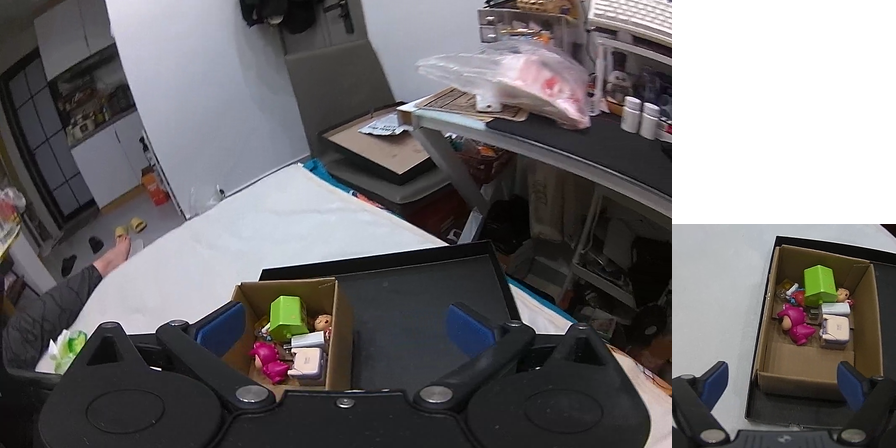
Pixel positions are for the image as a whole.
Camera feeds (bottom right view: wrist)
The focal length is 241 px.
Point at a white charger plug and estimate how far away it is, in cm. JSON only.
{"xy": [834, 308], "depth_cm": 36.3}
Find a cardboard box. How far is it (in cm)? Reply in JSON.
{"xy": [867, 325], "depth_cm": 33.5}
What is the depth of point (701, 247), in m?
0.485
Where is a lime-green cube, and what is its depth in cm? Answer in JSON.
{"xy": [818, 286], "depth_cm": 34.6}
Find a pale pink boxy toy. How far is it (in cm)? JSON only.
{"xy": [835, 333], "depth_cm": 34.2}
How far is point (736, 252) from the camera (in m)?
0.481
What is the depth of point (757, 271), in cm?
45.6
